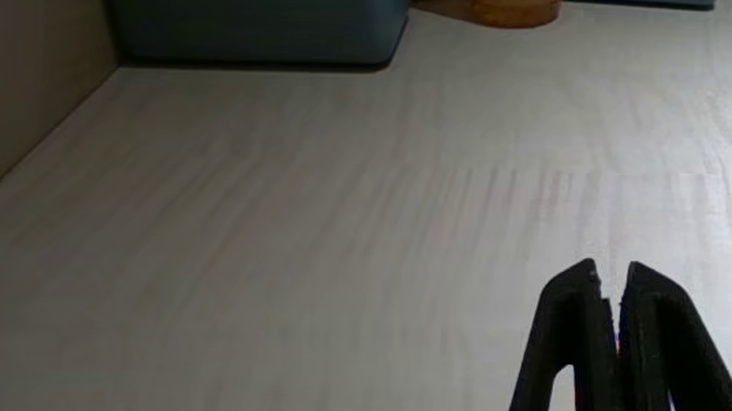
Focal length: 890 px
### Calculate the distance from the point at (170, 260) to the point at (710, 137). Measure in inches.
Looks like 10.3 inches.

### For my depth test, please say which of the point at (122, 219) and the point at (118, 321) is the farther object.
The point at (122, 219) sits farther back.

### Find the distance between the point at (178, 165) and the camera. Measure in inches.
About 17.1 inches from the camera.

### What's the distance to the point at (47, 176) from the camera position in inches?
Around 17.1 inches.

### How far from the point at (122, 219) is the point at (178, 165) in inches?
Roughly 1.8 inches.

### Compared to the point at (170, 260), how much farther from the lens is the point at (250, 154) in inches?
Around 2.6 inches, I think.

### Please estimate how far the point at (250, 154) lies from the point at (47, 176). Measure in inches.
I'd say 3.5 inches.

